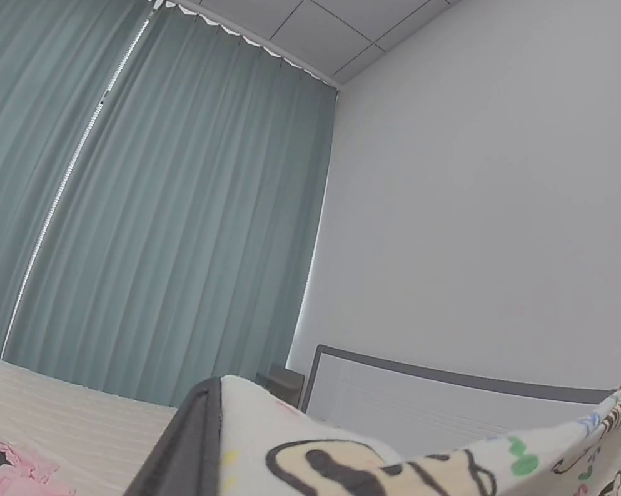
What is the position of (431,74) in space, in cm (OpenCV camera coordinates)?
(76.0, -98.4, 176.2)

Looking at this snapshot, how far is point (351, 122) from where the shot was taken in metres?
2.362

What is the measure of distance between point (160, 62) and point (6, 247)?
148.2 cm

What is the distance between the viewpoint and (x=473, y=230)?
4.393ft

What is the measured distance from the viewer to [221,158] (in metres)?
1.934

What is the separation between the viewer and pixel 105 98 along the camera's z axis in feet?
4.945

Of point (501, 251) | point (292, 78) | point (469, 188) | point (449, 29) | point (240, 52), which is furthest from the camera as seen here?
point (292, 78)

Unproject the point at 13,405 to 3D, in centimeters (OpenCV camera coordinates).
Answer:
(-86.8, 53.2, 67.5)

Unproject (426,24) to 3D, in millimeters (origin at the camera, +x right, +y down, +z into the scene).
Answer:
(861, -1450, 1901)

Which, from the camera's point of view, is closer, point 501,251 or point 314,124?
point 501,251

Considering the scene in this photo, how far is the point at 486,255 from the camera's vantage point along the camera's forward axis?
125.6cm

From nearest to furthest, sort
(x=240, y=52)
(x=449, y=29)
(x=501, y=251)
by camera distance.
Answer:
(x=501, y=251), (x=449, y=29), (x=240, y=52)

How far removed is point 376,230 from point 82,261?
1606 mm

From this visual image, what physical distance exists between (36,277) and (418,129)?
7.228 ft

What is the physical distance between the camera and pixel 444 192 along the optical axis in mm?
1511

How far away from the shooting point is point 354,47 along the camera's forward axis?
220.3cm

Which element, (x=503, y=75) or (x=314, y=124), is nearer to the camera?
(x=503, y=75)

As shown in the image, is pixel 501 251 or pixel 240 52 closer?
pixel 501 251

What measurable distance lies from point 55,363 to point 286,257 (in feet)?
4.992

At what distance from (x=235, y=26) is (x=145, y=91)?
948 mm

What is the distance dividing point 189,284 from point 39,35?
6.061 feet

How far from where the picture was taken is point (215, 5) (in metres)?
1.886

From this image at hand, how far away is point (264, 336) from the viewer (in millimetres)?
2044
